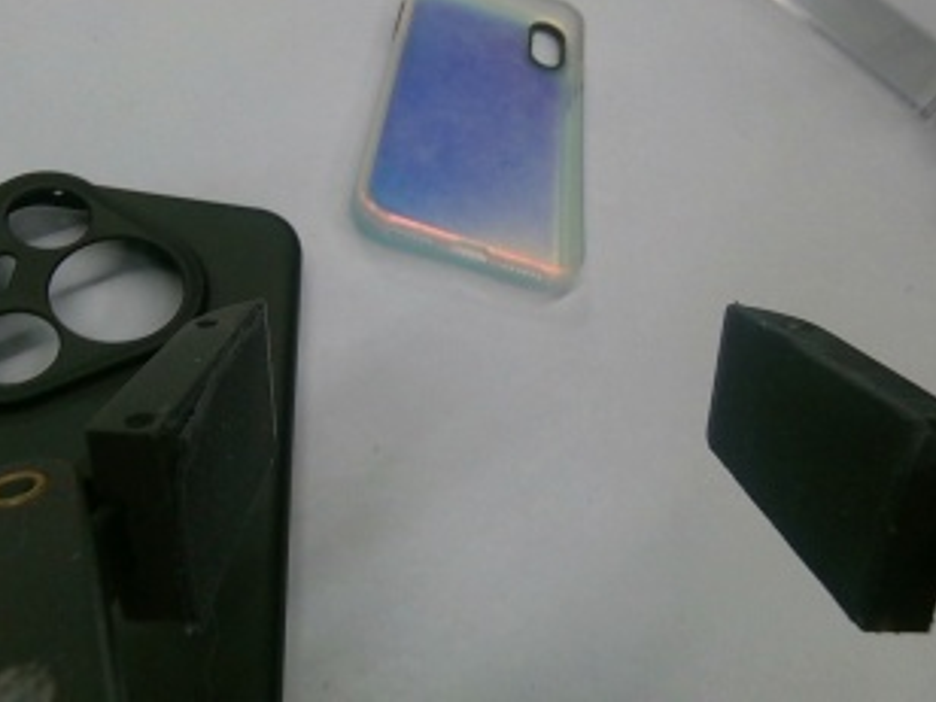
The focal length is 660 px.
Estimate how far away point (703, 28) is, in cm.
32.1
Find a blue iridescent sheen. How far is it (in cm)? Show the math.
Position in the image: (472, 135)
Endpoints: (380, 99), (583, 151)
Size in the image = √((583 - 380)² + (151 - 99)²) = 210 px
Actual size ≈ 7.7 cm
Depth = focal length · actual size / size in the image = 660 · 7.7 / 210 = 24.2 cm
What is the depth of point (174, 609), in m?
0.07
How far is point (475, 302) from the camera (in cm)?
19.6
